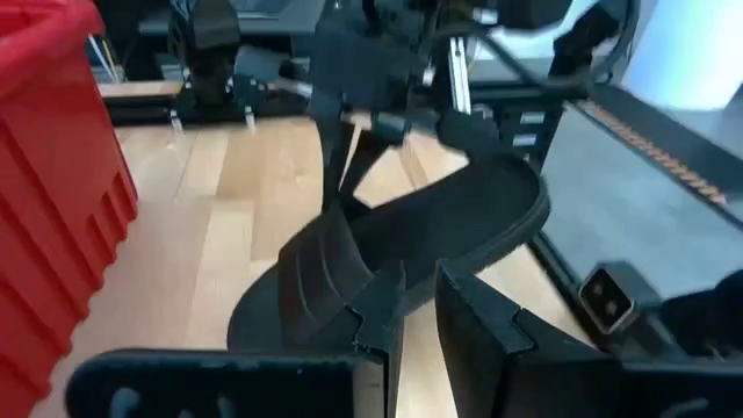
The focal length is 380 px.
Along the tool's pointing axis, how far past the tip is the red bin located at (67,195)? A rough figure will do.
18 cm ahead.
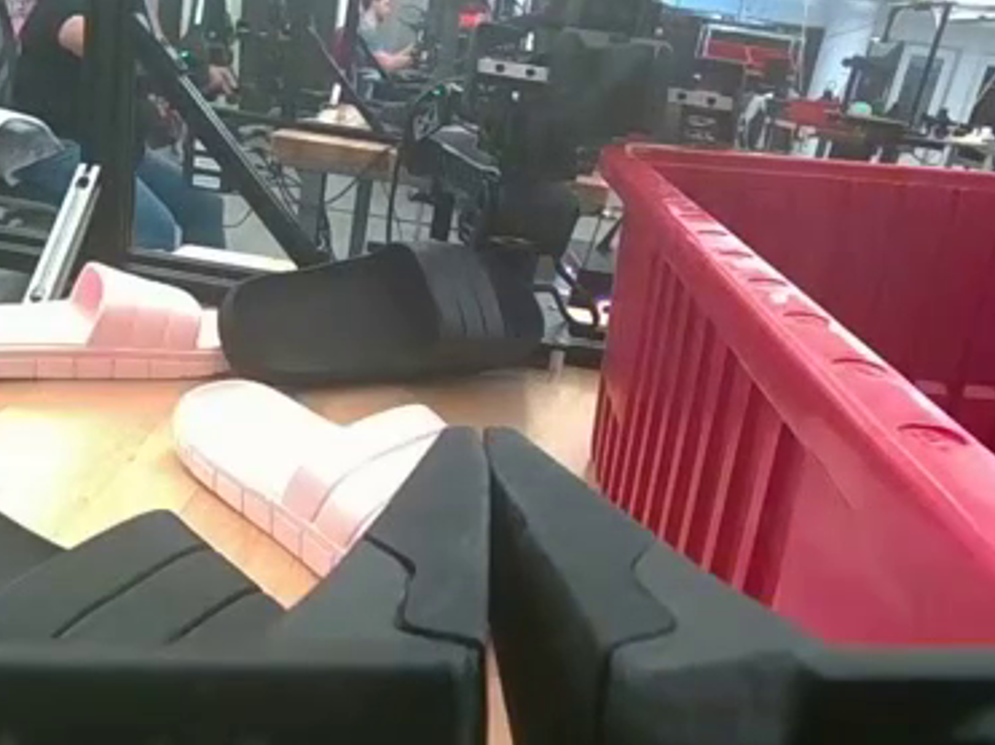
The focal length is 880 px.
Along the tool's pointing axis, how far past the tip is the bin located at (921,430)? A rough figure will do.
3 cm ahead.
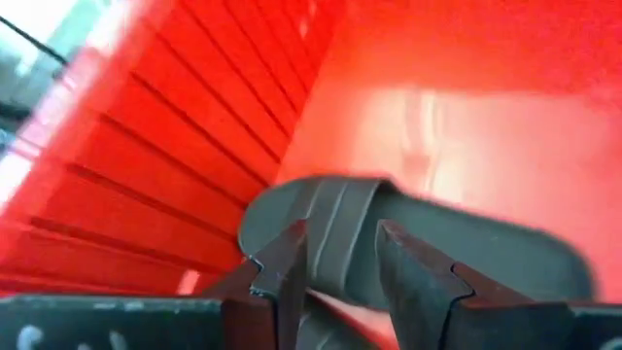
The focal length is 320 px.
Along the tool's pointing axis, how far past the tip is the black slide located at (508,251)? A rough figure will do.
8 cm ahead.
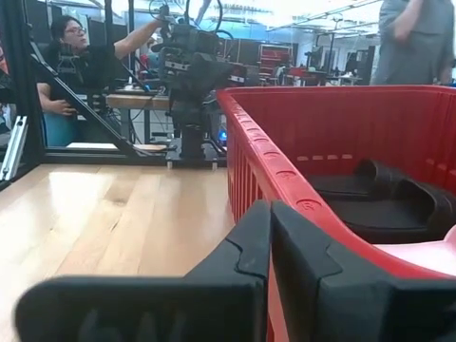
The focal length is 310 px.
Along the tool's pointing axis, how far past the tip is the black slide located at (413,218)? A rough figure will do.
30 cm ahead.
